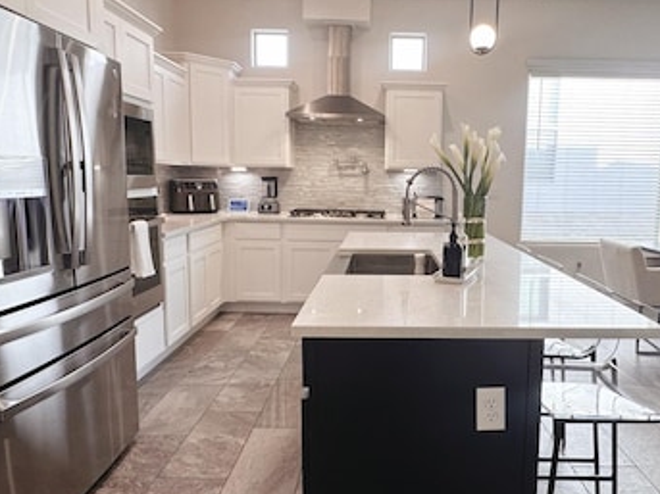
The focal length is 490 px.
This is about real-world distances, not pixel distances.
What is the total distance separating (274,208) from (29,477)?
11.8 feet

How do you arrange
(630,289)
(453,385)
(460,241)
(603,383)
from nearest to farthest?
(453,385)
(603,383)
(460,241)
(630,289)

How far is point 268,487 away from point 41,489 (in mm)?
847

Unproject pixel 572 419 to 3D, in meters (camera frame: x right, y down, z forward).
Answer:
(0.75, 0.53, 1.44)

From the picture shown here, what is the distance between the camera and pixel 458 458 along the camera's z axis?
4.66 feet

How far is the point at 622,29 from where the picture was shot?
185 inches

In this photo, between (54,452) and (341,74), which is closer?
(54,452)

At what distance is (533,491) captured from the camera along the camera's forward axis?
139 cm

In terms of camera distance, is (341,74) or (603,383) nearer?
(603,383)

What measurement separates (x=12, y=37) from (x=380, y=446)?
68.9 inches

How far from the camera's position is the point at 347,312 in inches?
57.4

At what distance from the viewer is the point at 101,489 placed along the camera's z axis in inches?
91.3

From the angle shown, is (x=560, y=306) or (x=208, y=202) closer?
(x=560, y=306)

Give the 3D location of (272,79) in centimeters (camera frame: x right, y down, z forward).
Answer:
(-53, -168, 498)

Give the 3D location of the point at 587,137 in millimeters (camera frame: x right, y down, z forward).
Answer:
(2809, -1187, 4970)

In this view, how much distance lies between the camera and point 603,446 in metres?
2.42

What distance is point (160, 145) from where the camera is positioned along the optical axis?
4.35 metres

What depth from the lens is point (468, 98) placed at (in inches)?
196

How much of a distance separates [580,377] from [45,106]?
8.15 ft

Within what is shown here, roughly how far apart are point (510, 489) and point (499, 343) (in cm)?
45

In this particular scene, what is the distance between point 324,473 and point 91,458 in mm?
1256

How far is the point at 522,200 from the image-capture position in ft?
16.7

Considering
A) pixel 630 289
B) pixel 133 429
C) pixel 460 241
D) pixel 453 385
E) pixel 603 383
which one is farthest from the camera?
pixel 630 289
